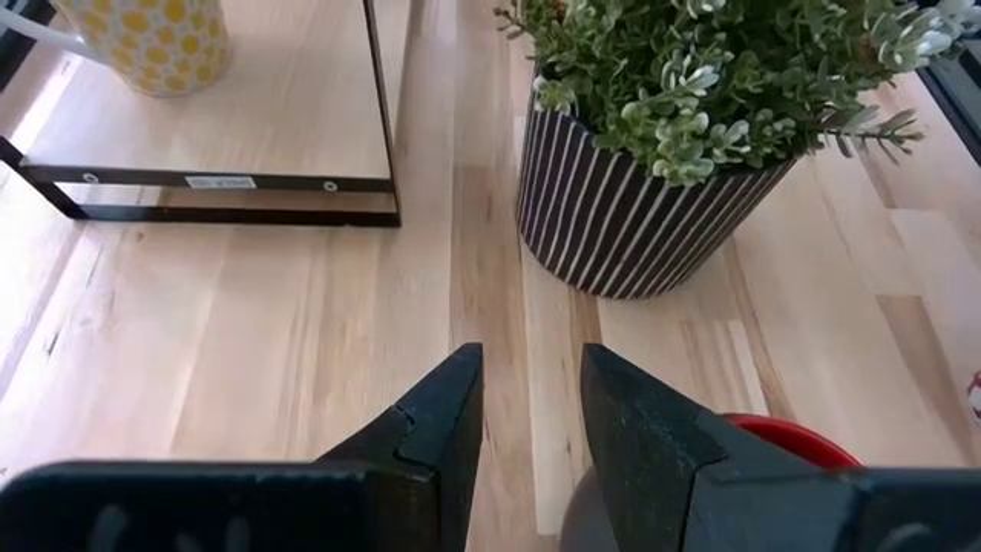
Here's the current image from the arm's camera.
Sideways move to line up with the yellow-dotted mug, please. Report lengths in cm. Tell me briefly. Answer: 19.2 cm left, roughly.
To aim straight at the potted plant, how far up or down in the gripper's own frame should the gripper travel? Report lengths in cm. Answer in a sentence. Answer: Offset is 5.9 cm up.
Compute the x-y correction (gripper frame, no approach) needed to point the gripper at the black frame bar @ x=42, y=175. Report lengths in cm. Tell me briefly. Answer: Just 25.8 cm left and 1.7 cm up.
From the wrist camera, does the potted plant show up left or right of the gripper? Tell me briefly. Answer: From what I can see, right.
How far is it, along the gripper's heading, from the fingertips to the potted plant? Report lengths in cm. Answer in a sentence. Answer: It's 7.2 cm.
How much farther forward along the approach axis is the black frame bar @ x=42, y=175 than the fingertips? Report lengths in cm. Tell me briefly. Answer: About 17.5 cm along the axis.
